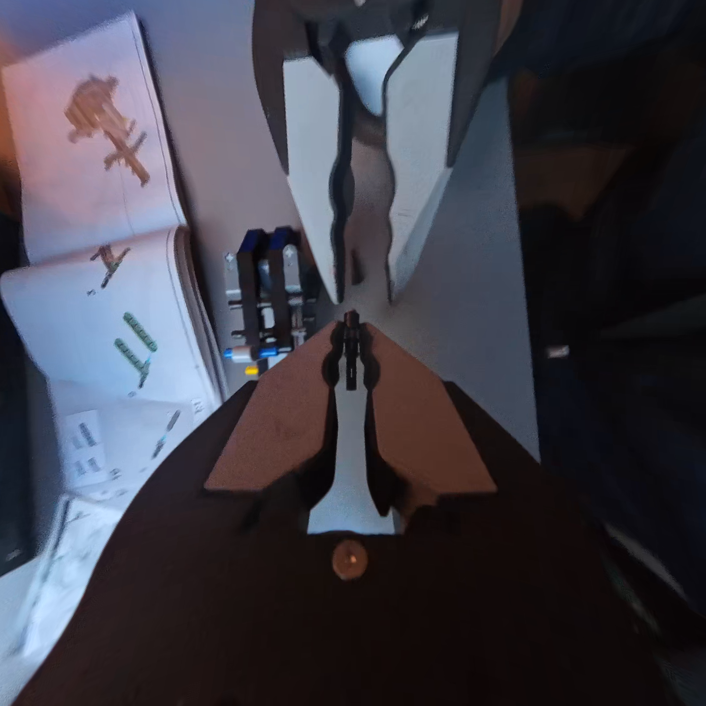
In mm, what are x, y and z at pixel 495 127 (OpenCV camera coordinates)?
(104, -164, 215)

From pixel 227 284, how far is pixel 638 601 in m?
0.516

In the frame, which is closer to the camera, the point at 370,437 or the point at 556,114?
the point at 370,437

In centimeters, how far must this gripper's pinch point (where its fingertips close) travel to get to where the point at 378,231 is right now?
9.9

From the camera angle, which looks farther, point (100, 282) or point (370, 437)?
point (100, 282)

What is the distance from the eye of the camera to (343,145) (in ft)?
0.431

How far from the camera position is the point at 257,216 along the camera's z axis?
22.4 centimetres

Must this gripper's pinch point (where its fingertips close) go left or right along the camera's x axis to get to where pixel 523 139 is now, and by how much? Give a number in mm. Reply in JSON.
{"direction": "right", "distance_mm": 181}

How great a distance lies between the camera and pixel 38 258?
0.747 ft

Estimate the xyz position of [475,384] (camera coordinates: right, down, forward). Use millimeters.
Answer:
(83, 22, 201)

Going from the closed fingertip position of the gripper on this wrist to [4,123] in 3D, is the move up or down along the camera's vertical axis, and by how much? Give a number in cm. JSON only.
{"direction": "up", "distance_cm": 17.8}

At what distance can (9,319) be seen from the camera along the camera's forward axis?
0.222 metres

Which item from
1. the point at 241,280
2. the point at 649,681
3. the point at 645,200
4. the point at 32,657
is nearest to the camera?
the point at 649,681

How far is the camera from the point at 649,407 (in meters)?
0.184

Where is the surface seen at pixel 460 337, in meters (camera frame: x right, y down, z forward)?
(0.074, -0.011, 0.204)

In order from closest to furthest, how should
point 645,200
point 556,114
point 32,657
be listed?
point 645,200 → point 32,657 → point 556,114

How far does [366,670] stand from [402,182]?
14.4 cm

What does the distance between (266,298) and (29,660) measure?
31.2 centimetres

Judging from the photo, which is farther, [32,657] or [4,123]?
[4,123]

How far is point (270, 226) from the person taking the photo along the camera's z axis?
22.3 centimetres

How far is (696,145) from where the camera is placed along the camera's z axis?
15.9 centimetres

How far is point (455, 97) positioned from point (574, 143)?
0.287m

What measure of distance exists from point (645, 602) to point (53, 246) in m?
0.650

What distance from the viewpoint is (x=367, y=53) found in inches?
4.95

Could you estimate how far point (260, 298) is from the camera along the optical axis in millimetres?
157

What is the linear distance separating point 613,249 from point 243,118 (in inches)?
11.54

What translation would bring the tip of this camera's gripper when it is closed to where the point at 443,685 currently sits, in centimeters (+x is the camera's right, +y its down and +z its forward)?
(1.2, 5.8, -11.4)
